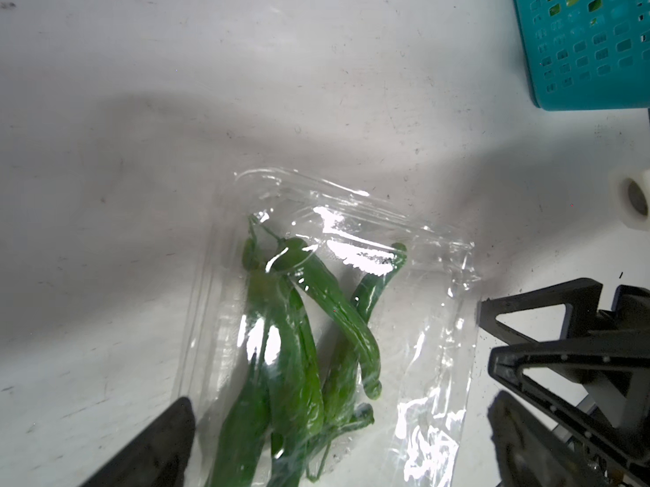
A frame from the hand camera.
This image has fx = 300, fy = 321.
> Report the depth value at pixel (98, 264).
I'd say 0.134 m.
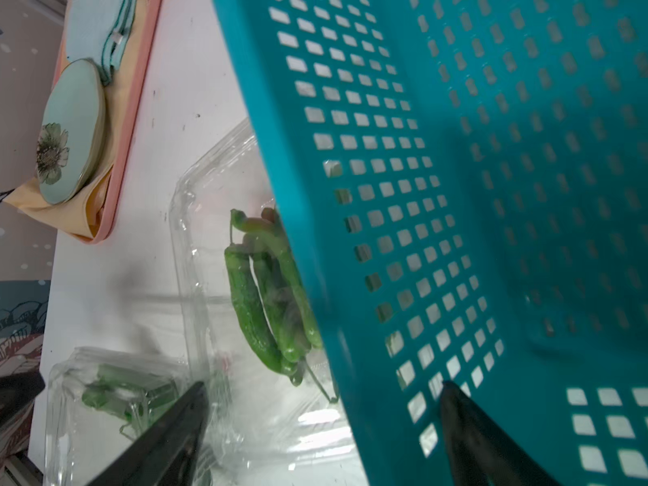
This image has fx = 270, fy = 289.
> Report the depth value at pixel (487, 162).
I'd say 0.150 m.
